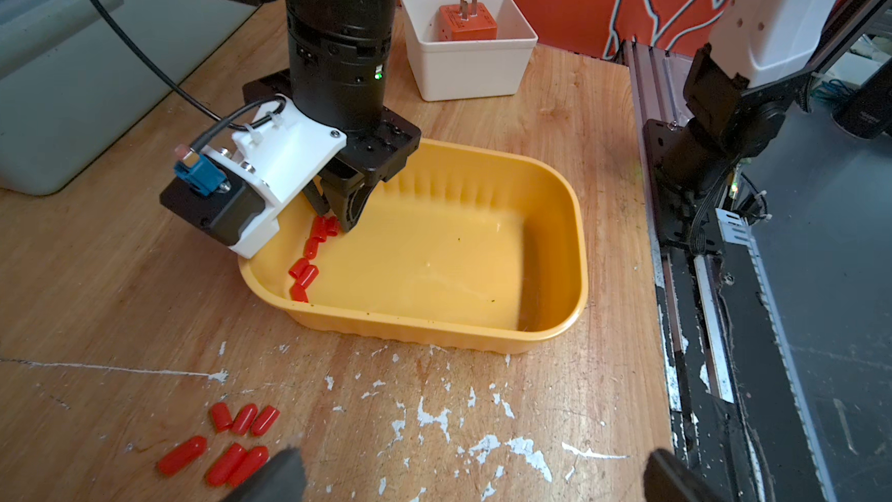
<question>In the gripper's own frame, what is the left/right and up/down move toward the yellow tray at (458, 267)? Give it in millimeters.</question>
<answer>left by 9, down by 55</answer>
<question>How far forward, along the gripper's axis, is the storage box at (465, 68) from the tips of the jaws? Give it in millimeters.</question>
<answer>411</answer>
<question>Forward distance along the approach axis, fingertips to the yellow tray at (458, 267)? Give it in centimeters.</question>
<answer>22.5</answer>
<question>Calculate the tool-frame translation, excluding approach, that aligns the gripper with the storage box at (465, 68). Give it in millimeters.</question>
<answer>left by 4, up by 102</answer>
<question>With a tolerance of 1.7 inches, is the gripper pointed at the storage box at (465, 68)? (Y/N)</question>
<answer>N</answer>
